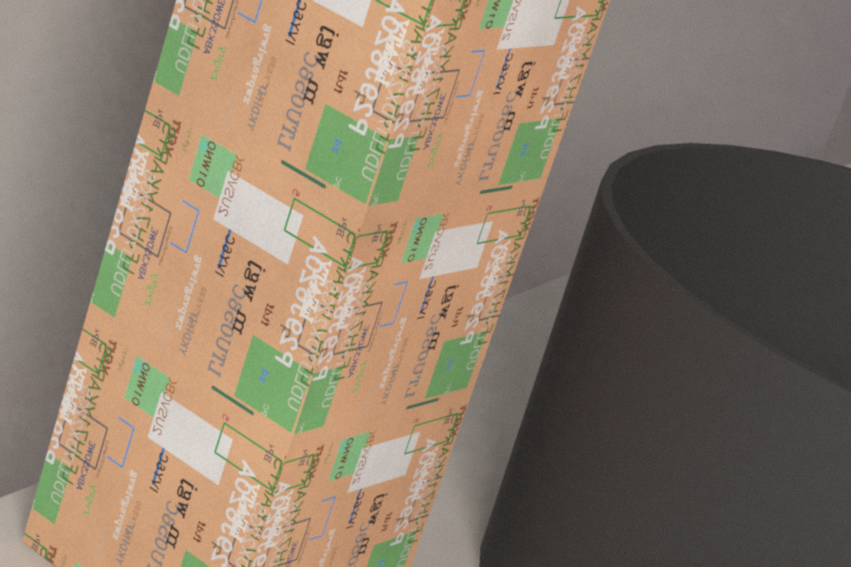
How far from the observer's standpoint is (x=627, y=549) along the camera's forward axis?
2.039 feet

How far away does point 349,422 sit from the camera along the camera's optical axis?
58.9cm

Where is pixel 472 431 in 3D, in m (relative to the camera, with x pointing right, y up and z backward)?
(0.015, -0.046, -0.779)

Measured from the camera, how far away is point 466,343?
24.29 inches

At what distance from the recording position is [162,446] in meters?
0.596

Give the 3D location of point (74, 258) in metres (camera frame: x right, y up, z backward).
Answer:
(-0.111, 0.008, -0.783)

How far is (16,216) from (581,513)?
211 millimetres

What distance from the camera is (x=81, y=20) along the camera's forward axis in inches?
28.63

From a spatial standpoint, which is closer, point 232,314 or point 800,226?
point 232,314

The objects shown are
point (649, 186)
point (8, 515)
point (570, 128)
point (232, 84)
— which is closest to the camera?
point (232, 84)

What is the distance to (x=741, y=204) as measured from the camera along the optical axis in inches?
29.38

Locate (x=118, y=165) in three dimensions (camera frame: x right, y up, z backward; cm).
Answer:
(-9.7, 3.7, -78.1)

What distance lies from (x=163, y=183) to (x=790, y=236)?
24.5 cm

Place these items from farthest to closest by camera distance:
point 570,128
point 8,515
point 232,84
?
point 570,128 > point 8,515 > point 232,84

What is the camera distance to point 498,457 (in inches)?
30.18

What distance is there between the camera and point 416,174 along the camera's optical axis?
56.1 centimetres

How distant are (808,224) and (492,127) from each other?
20.7cm

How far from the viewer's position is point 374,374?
0.588 meters

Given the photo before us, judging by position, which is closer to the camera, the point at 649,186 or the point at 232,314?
the point at 232,314

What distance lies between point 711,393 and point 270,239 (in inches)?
4.53

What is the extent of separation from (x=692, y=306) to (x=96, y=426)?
0.149 m

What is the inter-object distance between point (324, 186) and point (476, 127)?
0.040 meters
